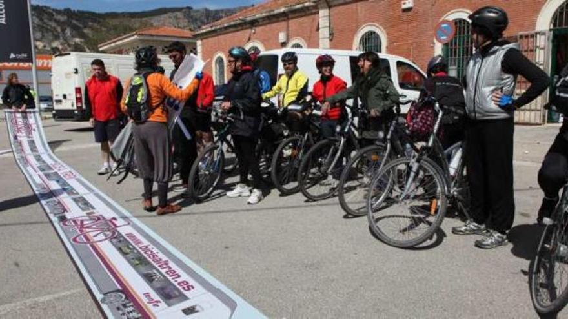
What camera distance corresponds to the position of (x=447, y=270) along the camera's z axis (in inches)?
144

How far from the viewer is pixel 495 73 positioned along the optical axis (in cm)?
382

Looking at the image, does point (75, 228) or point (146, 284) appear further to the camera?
point (75, 228)

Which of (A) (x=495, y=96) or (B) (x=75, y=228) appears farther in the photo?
(B) (x=75, y=228)

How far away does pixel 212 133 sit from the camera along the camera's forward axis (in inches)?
261

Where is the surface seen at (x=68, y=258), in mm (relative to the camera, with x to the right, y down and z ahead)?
(-1823, 836, 3990)

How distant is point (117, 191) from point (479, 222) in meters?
4.57

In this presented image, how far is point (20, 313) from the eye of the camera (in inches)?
121

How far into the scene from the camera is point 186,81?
5367 millimetres

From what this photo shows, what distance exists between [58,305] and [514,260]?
3.45 m

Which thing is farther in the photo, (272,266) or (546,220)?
(272,266)

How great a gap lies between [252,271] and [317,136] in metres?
2.85

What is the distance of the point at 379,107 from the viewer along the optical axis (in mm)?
5301

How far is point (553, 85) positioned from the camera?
3.29m

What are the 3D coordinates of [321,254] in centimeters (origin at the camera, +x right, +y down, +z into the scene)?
(32, 81, 402)

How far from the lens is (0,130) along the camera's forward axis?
16.4 meters

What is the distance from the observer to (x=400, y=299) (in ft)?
10.4

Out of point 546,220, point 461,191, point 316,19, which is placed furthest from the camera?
point 316,19

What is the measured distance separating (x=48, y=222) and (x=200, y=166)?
1756mm

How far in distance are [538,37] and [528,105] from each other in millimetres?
1792

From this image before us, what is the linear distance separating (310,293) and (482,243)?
5.69 feet

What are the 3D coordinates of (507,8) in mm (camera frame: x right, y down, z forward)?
(6336, -4297, 13352)

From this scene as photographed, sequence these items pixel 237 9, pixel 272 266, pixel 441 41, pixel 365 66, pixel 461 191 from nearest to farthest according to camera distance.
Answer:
pixel 272 266 → pixel 461 191 → pixel 365 66 → pixel 441 41 → pixel 237 9
